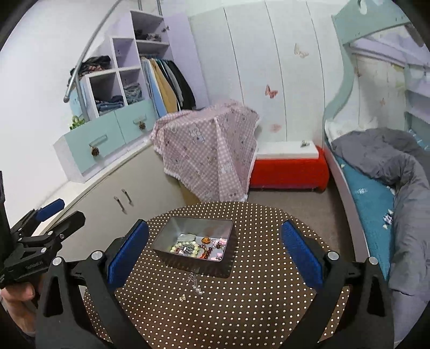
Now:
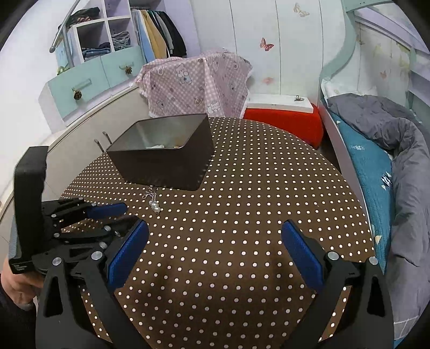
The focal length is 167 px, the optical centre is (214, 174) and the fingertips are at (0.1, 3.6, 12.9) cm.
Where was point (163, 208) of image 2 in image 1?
[204, 291]
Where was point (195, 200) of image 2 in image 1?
[228, 286]
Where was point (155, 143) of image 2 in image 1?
[187, 232]
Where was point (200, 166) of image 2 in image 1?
[228, 258]
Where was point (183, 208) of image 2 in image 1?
[220, 291]
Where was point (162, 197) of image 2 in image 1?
[202, 282]
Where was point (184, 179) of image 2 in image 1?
[217, 270]
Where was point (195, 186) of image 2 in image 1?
[226, 275]
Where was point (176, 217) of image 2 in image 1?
[215, 298]
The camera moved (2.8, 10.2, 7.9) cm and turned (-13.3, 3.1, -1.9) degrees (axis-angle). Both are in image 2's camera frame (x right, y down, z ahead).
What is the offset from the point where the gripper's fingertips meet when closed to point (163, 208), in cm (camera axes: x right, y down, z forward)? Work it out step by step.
Same point in image 1: (204, 291)
Lens distortion: too large to triangulate
Depth by eye ≈ 20.3 cm
Right of the camera ≈ -6.5 cm
Down from the camera ≈ 4.3 cm
Offset = (right, down, depth) - fingertips = (-6.5, 4.3, 20.3) - (0.1, 3.6, 12.9) = (-6.6, 0.7, 7.4) cm
If I closed now, would that point be between the fingertips? no
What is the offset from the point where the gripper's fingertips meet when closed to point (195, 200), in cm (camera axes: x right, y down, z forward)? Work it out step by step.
Same point in image 1: (228, 286)
Lens distortion: too large to triangulate
Depth by eye ≈ 20.5 cm
Right of the camera = (x - centre x) * depth / focal length = (195 - 214) * 20.5 / 167 = -2.3 cm
Down from the camera = (y - centre y) * depth / focal length = (200 - 174) * 20.5 / 167 = 3.2 cm
Offset = (right, down, depth) - fingertips = (-2.3, 3.2, 20.5) - (0.1, 3.6, 12.9) = (-2.4, -0.4, 7.6) cm
If I closed now, would that point be between the fingertips? no
